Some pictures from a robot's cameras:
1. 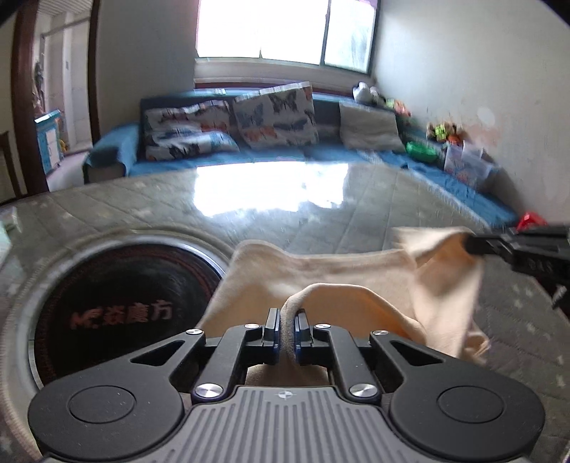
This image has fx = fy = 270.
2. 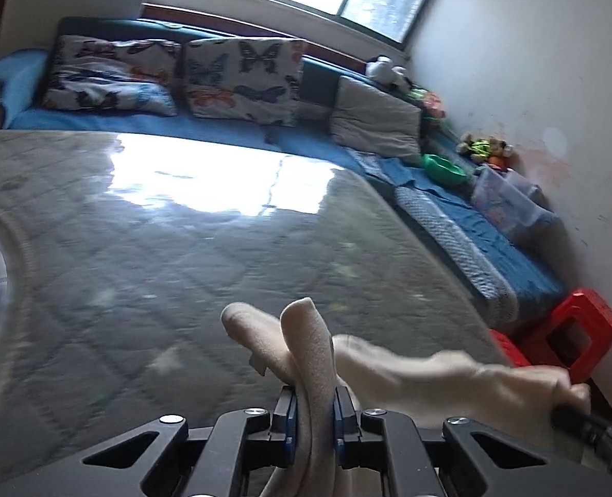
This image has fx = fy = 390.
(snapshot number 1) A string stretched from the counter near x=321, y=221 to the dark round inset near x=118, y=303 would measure 279 mm.
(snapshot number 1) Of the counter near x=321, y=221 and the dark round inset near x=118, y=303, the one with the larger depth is the counter.
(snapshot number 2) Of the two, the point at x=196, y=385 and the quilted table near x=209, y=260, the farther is the quilted table near x=209, y=260.
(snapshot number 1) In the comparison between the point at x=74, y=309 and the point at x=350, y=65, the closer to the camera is the point at x=74, y=309.
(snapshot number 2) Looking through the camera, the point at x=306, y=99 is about 2044 mm away.
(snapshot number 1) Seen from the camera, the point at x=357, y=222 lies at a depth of 381 mm.
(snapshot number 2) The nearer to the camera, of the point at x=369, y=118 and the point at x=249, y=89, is the point at x=249, y=89.
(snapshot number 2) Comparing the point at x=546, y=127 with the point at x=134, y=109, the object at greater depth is the point at x=546, y=127.
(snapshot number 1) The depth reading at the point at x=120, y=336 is 195 mm.
